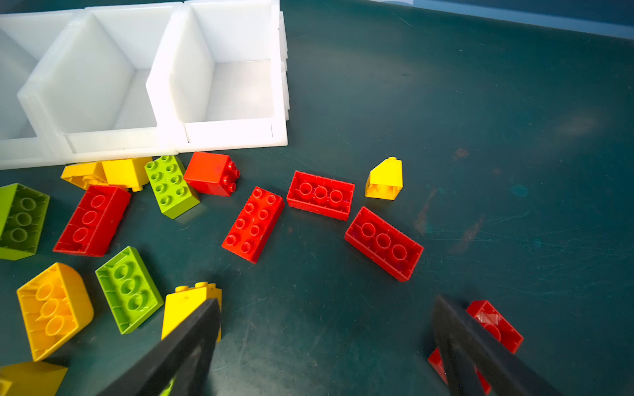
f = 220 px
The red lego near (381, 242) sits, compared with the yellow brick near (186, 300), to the right in the photo.
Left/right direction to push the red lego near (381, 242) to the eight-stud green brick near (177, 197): left.
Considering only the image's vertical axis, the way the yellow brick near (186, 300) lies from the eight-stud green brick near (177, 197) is down.
